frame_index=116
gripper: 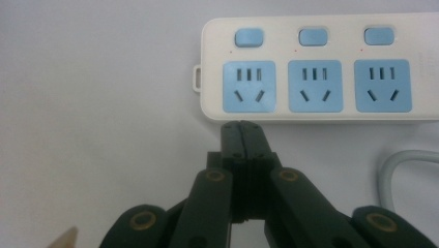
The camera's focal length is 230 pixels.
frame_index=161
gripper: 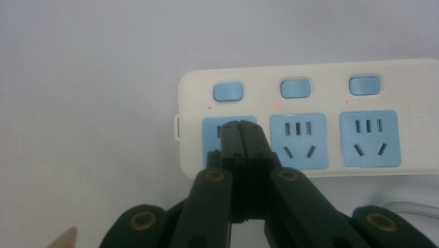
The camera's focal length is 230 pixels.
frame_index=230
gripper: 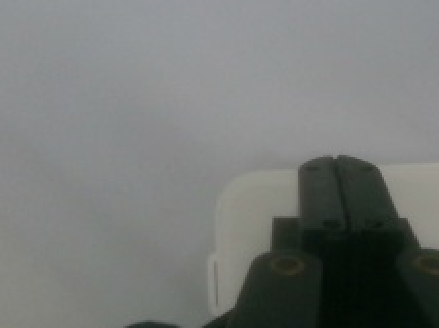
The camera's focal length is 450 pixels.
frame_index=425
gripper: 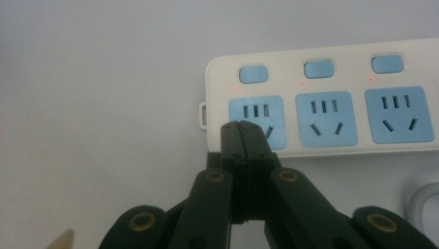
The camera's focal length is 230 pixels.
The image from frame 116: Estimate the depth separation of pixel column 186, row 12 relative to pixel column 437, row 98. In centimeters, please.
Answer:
by 4.5 cm
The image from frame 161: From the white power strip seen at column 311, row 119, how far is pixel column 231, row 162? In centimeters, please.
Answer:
Somewhere around 7.9 cm.
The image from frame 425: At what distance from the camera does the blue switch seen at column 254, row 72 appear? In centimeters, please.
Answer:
The blue switch seen at column 254, row 72 sits about 14.9 cm away.
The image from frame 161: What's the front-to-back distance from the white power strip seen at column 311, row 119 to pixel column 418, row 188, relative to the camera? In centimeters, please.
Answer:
Pixel column 418, row 188 sits 2.2 cm further back.
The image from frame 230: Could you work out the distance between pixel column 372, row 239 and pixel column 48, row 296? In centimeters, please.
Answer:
That's roughly 13.1 cm.
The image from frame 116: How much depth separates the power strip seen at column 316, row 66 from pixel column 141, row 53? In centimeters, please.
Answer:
Pixel column 141, row 53 sits 3.9 cm further back.
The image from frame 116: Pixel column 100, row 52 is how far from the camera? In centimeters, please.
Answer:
Close to 18.6 cm.
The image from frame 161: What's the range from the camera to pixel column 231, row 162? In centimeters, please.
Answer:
Estimated at 8.1 cm.
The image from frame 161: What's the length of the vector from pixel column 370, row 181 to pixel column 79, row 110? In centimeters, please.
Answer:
I get 23.0 cm.
